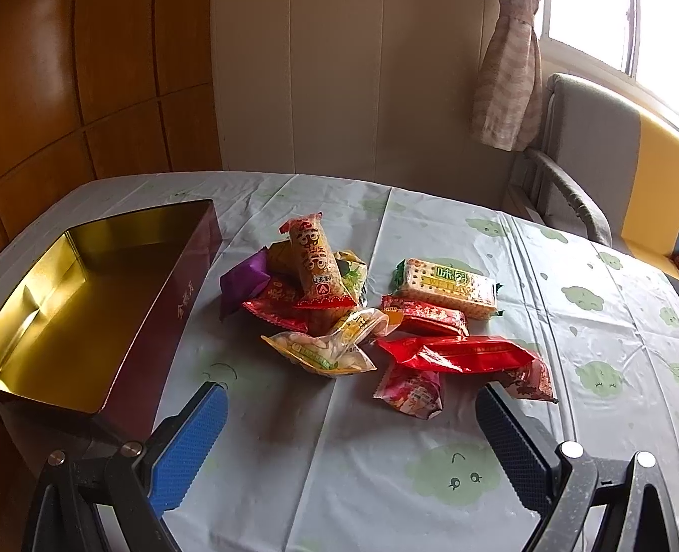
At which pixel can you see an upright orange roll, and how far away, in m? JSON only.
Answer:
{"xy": [314, 260], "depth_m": 0.243}

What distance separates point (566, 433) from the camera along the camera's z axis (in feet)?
0.550

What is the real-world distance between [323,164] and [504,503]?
1433 millimetres

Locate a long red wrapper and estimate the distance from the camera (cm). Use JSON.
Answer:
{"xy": [457, 355], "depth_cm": 18.9}

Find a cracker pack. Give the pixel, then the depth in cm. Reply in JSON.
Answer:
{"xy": [447, 289], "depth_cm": 26.6}

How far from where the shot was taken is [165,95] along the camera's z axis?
96.0cm

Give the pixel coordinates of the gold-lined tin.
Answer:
(77, 313)

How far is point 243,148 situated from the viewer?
1.430 meters

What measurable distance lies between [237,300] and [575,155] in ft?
3.686

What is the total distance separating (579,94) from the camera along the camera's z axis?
67.7 centimetres

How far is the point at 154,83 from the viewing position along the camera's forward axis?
87.6 centimetres

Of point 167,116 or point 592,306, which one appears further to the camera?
point 167,116

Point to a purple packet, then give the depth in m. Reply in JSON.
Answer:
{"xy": [243, 284], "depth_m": 0.242}

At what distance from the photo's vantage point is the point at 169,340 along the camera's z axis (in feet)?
0.711

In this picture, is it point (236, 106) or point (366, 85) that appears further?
point (236, 106)

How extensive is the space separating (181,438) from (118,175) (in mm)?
1169

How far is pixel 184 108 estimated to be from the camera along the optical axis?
3.608 feet

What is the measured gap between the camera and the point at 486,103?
0.856 meters

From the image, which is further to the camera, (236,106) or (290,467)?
(236,106)

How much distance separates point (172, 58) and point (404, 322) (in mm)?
1375

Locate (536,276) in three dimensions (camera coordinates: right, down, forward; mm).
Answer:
(237, -2, 319)

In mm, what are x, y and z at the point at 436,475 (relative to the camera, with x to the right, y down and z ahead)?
(60, 124, 157)
